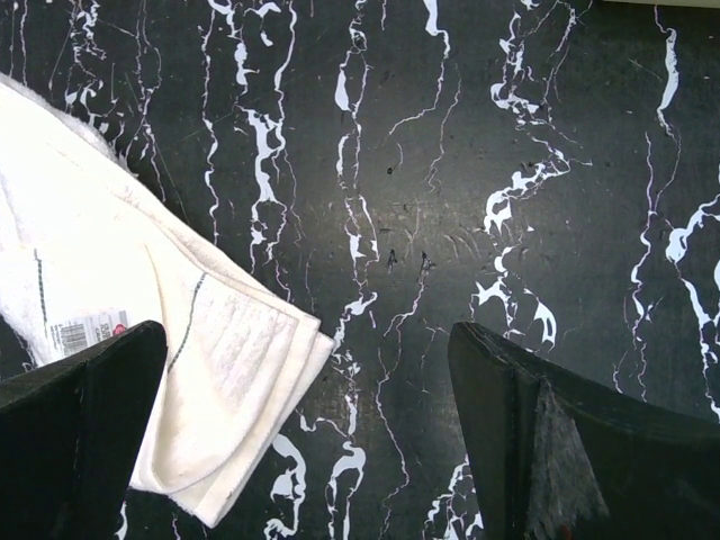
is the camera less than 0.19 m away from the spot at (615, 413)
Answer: yes
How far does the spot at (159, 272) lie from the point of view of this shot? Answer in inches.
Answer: 12 in
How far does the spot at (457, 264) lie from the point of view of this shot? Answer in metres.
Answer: 0.31 m
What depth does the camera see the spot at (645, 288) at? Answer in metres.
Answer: 0.30 m
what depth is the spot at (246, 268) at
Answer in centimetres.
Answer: 32 cm
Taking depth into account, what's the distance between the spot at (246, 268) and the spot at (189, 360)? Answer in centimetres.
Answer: 7 cm
